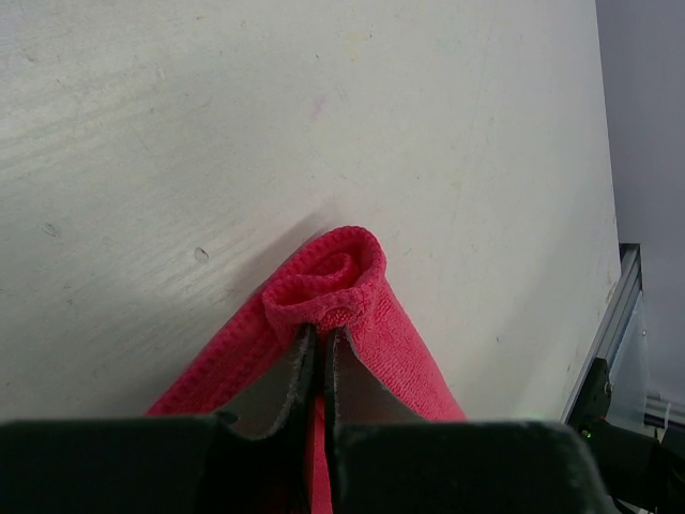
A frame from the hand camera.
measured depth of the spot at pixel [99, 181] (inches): 4
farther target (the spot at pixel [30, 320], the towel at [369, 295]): towel at [369, 295]
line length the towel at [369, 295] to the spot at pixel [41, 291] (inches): 4
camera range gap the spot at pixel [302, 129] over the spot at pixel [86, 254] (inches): 2
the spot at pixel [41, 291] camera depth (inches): 4
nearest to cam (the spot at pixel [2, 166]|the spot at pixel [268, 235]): spot at pixel [2, 166]
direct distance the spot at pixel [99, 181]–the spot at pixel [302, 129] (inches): 3
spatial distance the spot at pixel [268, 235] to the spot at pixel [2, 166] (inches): 3
